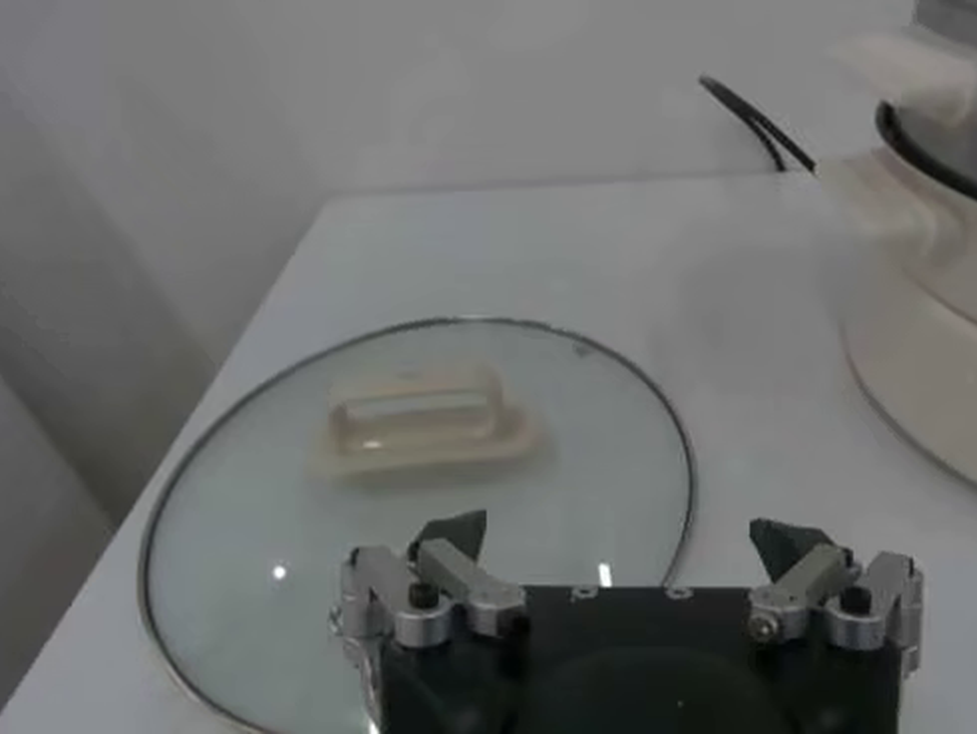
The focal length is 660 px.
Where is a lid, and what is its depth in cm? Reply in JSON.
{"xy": [505, 419], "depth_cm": 34.1}
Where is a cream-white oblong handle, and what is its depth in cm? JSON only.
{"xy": [938, 76], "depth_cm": 25.3}
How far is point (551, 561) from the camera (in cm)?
31.4
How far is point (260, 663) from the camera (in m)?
0.28
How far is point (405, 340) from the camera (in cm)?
45.0
